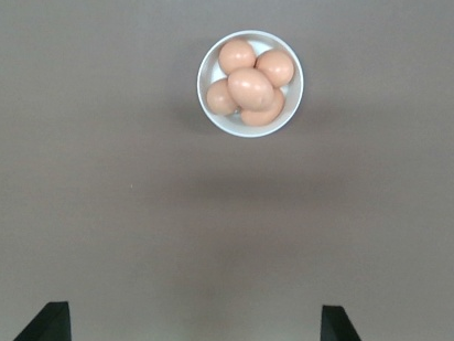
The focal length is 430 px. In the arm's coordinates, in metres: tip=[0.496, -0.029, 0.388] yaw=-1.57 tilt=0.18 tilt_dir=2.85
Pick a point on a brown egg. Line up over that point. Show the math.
Brown egg: pixel (238, 54)
Spot straight below the gripper: (230, 123)
Error right in the picture ≈ 0.010 m
Error up in the picture ≈ 0.080 m
Picture right, in the arm's axes = (cos(yaw), sin(yaw)) = (cos(-1.57), sin(-1.57)) = (0.001, -1.000)
Picture up, in the arm's axes = (-sin(yaw), cos(yaw)) = (1.000, 0.001)
Move = error right * picture right + error up * picture up = 0.010 * (0.001, -1.000) + 0.080 * (1.000, 0.001) = (0.080, -0.010) m
Target = tip + move = (0.496, -0.029) + (0.080, -0.010) = (0.576, -0.039) m
Distance to move = sqrt(0.080^2 + (-0.010)^2) = 0.081 m
Lined up already (within 0.02 m)? 0.081 >= 0.02, so no
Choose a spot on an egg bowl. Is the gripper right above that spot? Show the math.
Egg bowl: pixel (262, 41)
Spot straight below the gripper: (230, 123)
Error right in the picture ≈ 0.037 m
Error up in the picture ≈ 0.093 m
Picture right, in the arm's axes = (cos(yaw), sin(yaw)) = (cos(-1.57), sin(-1.57)) = (0.001, -1.000)
Picture up, in the arm's axes = (-sin(yaw), cos(yaw)) = (1.000, 0.001)
Move = error right * picture right + error up * picture up = 0.037 * (0.001, -1.000) + 0.093 * (1.000, 0.001) = (0.093, -0.037) m
Target = tip + move = (0.496, -0.029) + (0.093, -0.037) = (0.589, -0.066) m
Distance to move = sqrt(0.093^2 + (-0.037)^2) = 0.100 m
Lined up (within 0.02 m)? 0.100 >= 0.02, so no
